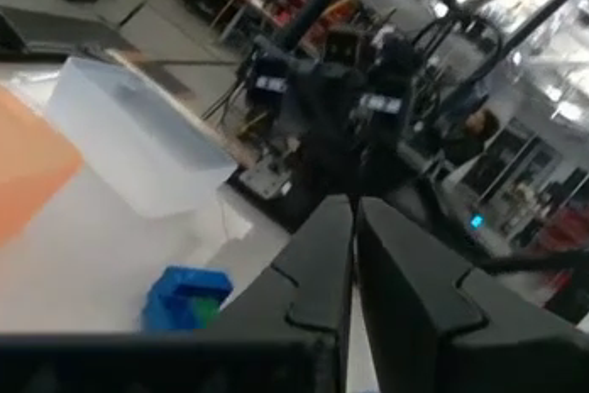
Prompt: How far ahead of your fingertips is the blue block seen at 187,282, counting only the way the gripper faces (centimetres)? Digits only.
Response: 23

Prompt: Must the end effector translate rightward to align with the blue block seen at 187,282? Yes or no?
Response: No.

